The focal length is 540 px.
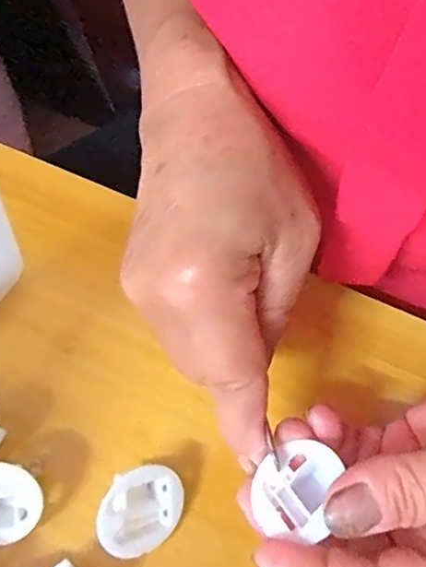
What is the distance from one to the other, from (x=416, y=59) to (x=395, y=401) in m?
0.161

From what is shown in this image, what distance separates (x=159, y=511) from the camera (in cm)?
24.4

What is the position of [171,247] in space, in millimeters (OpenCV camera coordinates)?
(-12, -14, 183)

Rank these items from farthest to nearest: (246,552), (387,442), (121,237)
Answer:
(121,237) → (246,552) → (387,442)

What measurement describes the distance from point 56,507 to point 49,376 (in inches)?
2.21

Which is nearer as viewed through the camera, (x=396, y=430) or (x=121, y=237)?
(x=396, y=430)

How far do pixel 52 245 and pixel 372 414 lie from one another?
186mm

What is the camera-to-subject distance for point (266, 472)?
0.203 meters

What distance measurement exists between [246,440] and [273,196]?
0.087 meters

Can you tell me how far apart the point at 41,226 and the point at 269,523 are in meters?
0.195

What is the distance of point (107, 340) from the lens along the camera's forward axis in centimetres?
28.8

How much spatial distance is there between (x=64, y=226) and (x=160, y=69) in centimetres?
12.9

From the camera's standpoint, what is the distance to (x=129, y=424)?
10.56 inches

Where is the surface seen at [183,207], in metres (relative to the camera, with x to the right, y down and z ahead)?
(-0.008, -0.027, 0.183)

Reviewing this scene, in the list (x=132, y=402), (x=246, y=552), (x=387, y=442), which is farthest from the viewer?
(x=132, y=402)

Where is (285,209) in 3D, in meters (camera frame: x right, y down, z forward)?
(0.026, -0.027, 0.187)

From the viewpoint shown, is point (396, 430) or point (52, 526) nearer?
point (396, 430)

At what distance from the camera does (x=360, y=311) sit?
0.271 m

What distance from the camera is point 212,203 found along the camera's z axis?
0.179m

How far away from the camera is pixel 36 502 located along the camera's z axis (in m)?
0.244

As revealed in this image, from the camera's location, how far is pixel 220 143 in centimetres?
18.5

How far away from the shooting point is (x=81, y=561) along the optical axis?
0.248 m

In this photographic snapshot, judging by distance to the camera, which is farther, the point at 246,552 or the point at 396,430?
the point at 246,552
